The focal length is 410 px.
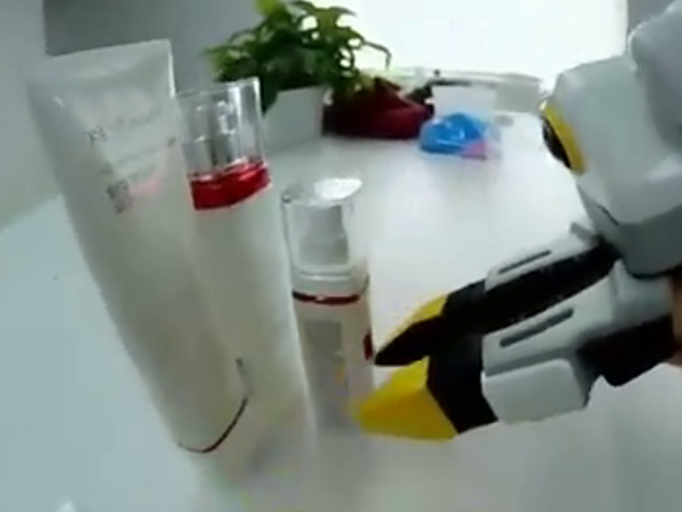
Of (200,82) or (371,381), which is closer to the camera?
(371,381)

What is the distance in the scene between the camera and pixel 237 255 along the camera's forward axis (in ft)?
0.533

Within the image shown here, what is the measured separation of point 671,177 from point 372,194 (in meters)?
0.461

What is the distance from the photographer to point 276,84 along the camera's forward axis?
0.798m

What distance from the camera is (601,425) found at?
179mm

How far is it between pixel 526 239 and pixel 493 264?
7.7 cm

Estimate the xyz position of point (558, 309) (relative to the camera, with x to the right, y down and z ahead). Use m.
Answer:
(0.072, 0.015, 0.122)

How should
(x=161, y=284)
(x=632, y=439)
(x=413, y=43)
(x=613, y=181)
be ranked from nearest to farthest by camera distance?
(x=613, y=181) < (x=161, y=284) < (x=632, y=439) < (x=413, y=43)

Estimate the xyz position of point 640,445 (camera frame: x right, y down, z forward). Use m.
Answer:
(0.164, 0.095, 0.162)

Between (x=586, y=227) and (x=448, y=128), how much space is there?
615 mm

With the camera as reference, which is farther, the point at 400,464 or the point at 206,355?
the point at 400,464

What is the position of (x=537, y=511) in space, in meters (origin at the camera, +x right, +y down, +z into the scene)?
(0.089, 0.111, 0.142)

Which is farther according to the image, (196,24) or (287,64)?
(196,24)

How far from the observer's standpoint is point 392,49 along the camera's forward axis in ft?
6.685

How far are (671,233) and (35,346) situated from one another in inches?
16.75

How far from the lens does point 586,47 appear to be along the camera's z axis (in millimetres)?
1674

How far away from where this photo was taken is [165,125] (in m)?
0.125

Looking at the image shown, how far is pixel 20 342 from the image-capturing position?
298 millimetres

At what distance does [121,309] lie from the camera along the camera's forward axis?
0.386 feet

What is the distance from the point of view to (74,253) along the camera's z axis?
47.6cm

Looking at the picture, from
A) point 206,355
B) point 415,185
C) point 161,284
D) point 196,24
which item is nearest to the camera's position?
point 161,284
